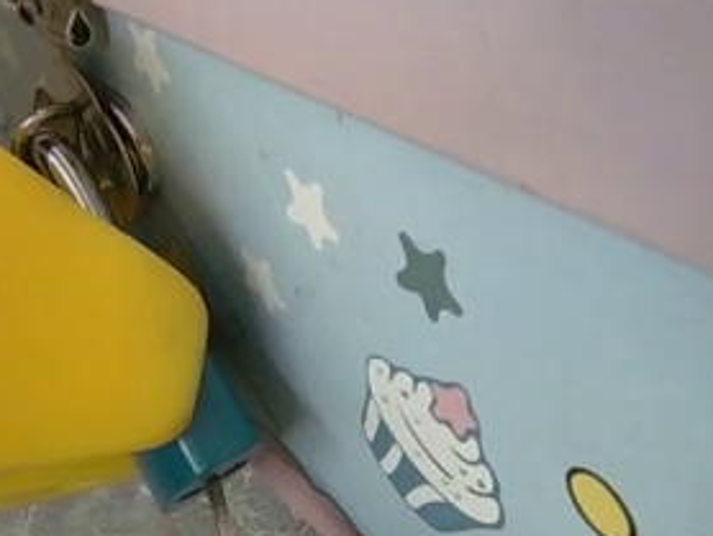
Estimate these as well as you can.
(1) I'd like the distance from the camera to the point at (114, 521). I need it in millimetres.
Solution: The camera is 221 millimetres from the point at (114, 521).
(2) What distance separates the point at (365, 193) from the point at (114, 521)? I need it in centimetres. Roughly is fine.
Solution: About 17 centimetres.
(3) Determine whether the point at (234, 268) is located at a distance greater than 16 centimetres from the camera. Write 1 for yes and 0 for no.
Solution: 0
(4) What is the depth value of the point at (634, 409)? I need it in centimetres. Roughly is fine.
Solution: 6 centimetres from the camera.
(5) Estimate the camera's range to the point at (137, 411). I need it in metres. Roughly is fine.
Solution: 0.09 metres.
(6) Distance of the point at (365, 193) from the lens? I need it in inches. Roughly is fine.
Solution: 3 inches or so.
